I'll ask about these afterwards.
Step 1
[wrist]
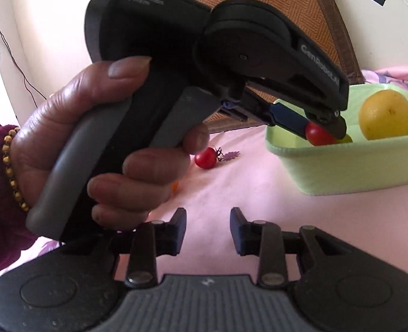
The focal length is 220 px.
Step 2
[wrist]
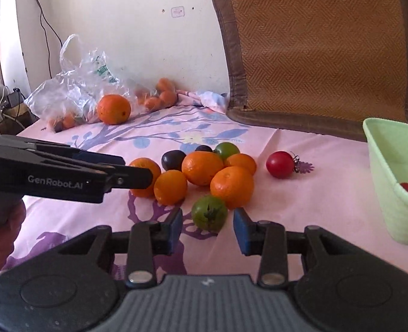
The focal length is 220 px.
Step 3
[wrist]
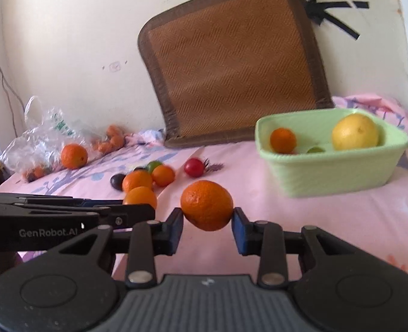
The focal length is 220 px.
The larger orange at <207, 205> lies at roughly 13 centimeters from the camera.
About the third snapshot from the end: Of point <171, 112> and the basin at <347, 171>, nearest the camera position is point <171, 112>.
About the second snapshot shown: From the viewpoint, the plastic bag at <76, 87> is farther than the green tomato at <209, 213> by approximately 29 centimeters.
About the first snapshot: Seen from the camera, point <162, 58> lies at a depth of 9 centimeters.
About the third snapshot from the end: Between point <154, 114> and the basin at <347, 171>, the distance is 14 centimeters.
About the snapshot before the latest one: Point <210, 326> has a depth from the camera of 4 centimeters.
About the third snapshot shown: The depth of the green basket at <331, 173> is 18 centimeters.
